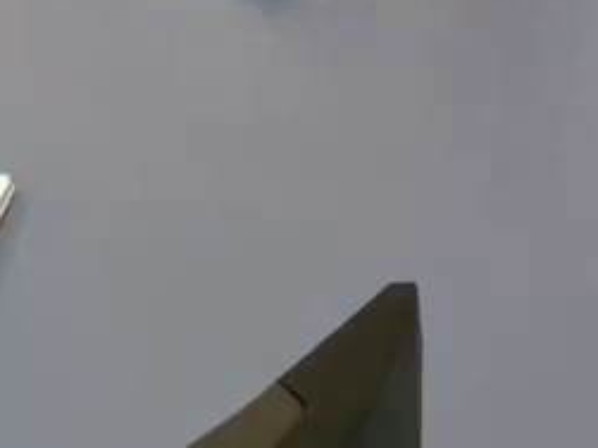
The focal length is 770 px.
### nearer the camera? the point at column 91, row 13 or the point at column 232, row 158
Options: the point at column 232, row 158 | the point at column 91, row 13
the point at column 232, row 158

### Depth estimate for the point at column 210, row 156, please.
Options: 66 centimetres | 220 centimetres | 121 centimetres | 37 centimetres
37 centimetres

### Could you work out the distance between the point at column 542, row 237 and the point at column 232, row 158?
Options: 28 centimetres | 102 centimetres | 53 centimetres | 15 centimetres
15 centimetres

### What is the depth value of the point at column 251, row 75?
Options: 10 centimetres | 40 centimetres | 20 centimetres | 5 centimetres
40 centimetres

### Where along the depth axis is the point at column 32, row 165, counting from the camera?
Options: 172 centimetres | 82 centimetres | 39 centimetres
39 centimetres

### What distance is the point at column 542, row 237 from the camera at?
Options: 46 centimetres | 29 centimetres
29 centimetres

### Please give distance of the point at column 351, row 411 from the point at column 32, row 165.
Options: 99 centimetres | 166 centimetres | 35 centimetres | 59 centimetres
35 centimetres

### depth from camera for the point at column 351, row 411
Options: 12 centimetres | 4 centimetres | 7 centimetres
7 centimetres

